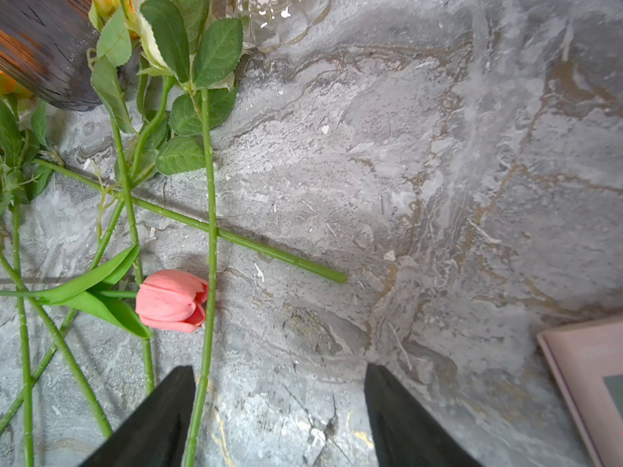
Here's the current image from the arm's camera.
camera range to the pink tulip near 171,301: 5.9 in
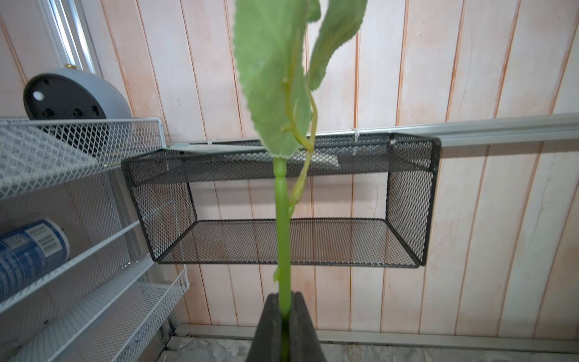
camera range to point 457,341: 15.3 in
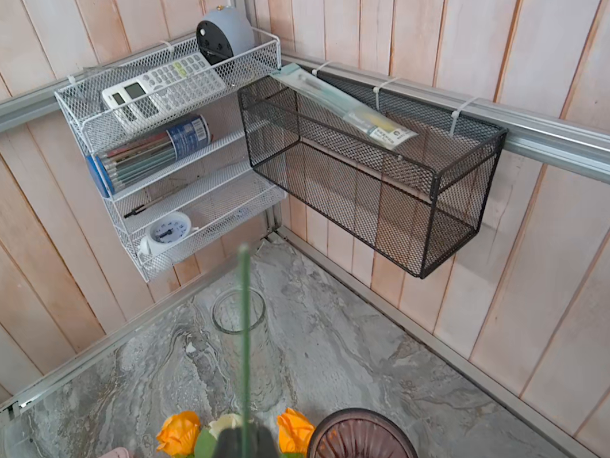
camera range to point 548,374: 23.5 in
